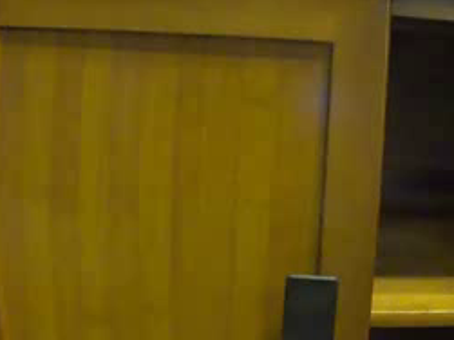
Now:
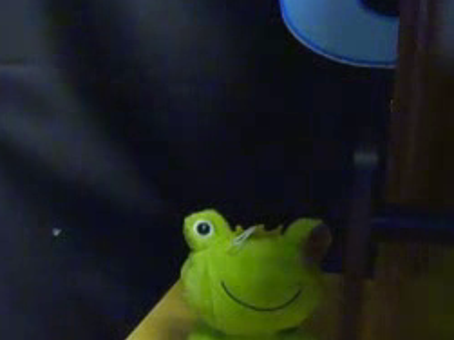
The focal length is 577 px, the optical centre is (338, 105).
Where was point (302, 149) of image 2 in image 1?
hidden
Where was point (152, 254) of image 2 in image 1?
out of view
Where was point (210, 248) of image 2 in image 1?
out of view
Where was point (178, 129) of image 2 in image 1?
out of view
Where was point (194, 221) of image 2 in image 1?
out of view
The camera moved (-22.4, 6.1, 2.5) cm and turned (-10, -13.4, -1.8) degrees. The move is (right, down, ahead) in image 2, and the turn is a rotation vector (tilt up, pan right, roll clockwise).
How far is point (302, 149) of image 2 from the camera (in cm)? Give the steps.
Match in image 1: hidden, so can't triangulate
Depth ~ 81.3 cm
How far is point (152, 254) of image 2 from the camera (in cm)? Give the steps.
Match in image 1: out of view, so can't triangulate
Depth ~ 88.3 cm
